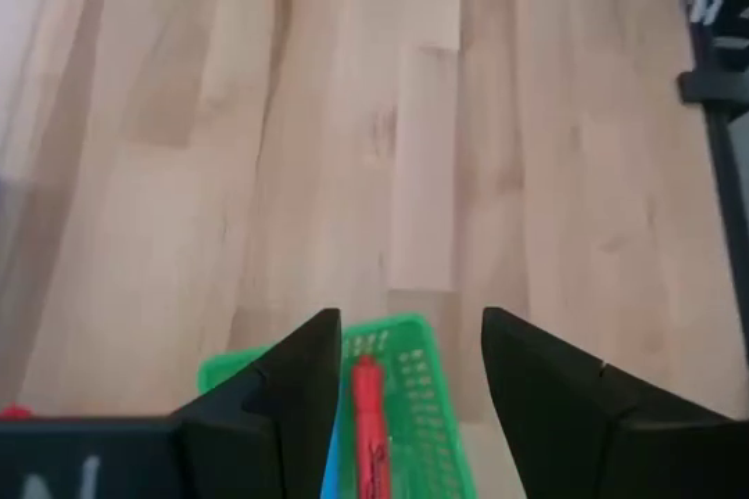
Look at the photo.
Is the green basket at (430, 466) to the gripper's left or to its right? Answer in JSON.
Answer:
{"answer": "right"}
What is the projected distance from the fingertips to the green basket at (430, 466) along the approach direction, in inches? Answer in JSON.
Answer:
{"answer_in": 3.6}
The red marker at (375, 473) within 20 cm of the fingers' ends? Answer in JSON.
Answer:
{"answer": true}
